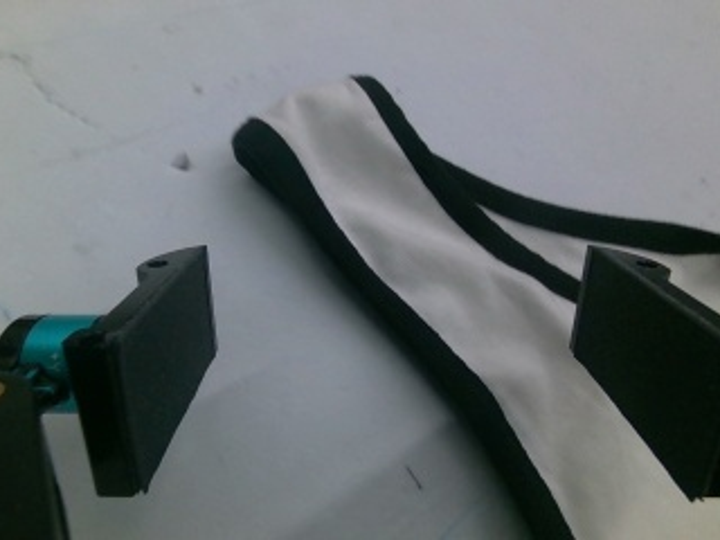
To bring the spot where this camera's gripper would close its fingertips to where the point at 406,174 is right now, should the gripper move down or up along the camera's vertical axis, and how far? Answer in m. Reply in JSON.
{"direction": "up", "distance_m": 0.035}

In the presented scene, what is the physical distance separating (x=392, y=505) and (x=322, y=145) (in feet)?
0.297

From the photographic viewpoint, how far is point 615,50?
0.249 m

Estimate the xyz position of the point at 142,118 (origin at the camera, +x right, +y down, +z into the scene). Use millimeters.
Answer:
(-65, -45, 144)

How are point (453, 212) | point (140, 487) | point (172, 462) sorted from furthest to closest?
1. point (453, 212)
2. point (172, 462)
3. point (140, 487)

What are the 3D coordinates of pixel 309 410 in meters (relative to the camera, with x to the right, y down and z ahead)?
(-0.011, 0.031, 0.107)

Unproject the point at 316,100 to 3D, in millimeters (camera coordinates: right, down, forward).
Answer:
(-12, -46, 133)

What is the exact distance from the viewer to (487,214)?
0.153m

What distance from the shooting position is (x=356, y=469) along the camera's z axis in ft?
0.336

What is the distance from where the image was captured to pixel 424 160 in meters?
0.143

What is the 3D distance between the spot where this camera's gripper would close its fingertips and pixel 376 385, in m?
0.020

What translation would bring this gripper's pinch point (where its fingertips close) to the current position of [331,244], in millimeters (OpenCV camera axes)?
(-15, -14, 14)

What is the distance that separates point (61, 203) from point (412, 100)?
0.120m

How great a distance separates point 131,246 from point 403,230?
0.071 metres

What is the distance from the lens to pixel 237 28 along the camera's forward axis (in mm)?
179

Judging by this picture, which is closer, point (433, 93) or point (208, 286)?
point (208, 286)

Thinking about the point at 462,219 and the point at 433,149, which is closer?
the point at 462,219

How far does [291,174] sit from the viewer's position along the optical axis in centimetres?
12.6

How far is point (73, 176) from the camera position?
0.126 m

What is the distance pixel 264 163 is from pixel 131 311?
6.6cm

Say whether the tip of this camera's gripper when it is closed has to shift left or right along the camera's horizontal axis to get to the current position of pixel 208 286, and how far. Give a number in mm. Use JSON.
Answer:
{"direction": "left", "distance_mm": 43}

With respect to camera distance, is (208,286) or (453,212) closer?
(208,286)

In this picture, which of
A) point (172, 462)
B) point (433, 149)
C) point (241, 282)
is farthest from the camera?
point (433, 149)

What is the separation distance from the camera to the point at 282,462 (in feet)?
0.327

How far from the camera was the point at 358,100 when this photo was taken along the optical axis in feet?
0.449

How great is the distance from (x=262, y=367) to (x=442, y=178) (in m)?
0.076

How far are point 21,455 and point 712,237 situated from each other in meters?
0.198
